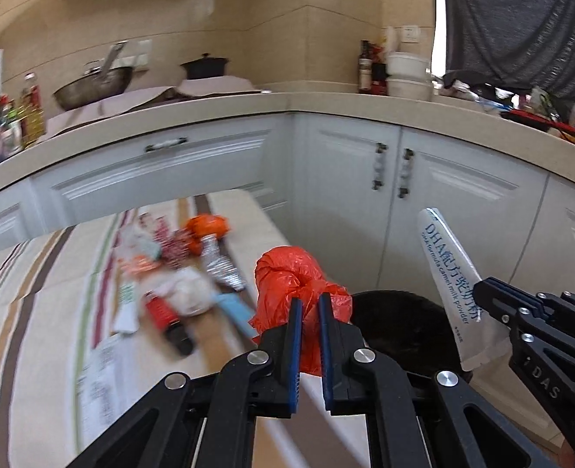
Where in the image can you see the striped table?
[35, 329]

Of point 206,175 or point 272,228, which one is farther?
point 206,175

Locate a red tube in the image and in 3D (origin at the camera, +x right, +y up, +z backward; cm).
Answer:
(162,312), at (-10.7, -6.5, -20.2)

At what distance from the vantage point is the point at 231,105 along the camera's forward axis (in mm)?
672

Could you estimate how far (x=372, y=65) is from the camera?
85.7 centimetres

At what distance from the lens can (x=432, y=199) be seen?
0.53 meters

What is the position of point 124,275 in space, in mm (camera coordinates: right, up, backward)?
(-198, -48, -277)

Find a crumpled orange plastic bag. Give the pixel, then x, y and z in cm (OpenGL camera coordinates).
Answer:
(293, 277), at (0.3, -2.4, -14.7)

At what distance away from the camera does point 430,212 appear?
0.20 metres

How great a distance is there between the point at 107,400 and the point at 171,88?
728 mm

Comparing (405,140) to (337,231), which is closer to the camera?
(405,140)

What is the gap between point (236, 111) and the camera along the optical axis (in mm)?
690

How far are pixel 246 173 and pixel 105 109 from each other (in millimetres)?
483

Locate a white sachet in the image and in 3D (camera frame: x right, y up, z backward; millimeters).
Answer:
(101,364), at (-143, -96, -148)

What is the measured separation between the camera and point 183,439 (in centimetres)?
4.9

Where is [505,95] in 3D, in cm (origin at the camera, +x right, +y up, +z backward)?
(77.9, 51.5, -63.0)

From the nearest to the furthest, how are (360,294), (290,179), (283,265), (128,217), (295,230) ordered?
(283,265)
(128,217)
(360,294)
(290,179)
(295,230)

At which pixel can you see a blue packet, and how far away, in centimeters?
(236, 312), 21.5 centimeters

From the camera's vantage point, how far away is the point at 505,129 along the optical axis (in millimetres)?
318

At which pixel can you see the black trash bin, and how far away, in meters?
(402, 320), 0.482 meters

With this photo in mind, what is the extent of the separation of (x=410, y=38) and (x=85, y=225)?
51.57 inches

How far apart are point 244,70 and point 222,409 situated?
1.43 m

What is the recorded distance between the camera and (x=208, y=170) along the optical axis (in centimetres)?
73.4
